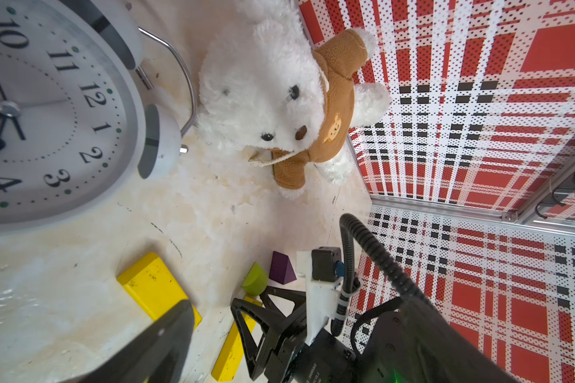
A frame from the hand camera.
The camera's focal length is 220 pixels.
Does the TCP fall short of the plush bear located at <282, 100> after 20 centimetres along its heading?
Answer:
no
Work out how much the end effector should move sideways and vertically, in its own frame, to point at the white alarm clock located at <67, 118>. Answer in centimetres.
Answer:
11.6 centimetres left and 6.9 centimetres up
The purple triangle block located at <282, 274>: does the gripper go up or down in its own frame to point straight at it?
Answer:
down
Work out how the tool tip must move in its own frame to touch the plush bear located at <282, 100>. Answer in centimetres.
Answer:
1.3 centimetres left, 6.8 centimetres up and 13.6 centimetres forward
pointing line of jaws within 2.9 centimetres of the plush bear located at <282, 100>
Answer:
no
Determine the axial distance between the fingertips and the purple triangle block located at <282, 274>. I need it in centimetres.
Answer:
17.2 centimetres
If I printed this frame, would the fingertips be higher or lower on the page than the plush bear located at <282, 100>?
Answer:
lower
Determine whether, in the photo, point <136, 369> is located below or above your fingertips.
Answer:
below
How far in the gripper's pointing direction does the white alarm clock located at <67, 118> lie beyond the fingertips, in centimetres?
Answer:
5.0 centimetres
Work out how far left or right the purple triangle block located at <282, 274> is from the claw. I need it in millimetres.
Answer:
22 millimetres left
